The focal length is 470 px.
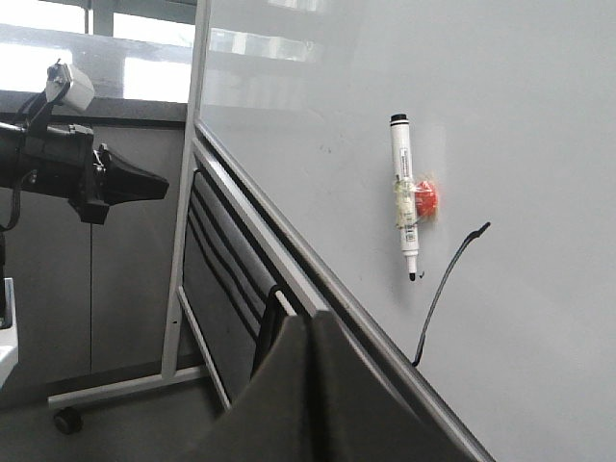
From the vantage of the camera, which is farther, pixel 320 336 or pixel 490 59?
pixel 490 59

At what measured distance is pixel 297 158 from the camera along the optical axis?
0.589 m

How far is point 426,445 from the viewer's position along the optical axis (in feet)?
0.207

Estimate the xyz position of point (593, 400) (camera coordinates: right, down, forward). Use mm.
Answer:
(170, 108, 286)

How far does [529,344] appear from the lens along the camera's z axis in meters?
0.320

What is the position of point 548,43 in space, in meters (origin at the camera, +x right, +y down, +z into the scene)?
(0.148, -0.111, 0.297)

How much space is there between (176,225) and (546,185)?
946mm

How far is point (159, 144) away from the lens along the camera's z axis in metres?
1.019

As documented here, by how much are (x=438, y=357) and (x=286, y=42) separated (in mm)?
425

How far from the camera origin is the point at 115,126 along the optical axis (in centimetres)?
95.8

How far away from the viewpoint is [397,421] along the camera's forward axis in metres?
0.069

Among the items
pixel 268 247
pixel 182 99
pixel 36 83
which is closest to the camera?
pixel 268 247

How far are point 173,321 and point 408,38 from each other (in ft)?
3.410

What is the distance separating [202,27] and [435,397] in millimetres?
764

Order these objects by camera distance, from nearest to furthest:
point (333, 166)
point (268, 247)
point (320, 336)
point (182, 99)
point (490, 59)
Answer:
point (320, 336)
point (490, 59)
point (333, 166)
point (268, 247)
point (182, 99)

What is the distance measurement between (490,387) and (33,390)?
123.5cm

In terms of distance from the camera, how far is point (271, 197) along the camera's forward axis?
665mm

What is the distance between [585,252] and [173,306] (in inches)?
42.68

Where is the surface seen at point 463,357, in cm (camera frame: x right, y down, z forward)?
(11.9, 10.7, 37.1)

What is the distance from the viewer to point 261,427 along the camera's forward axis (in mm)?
68

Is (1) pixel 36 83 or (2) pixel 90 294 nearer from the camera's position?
(1) pixel 36 83

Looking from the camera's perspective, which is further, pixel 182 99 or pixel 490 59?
pixel 182 99

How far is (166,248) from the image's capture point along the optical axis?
1.157m
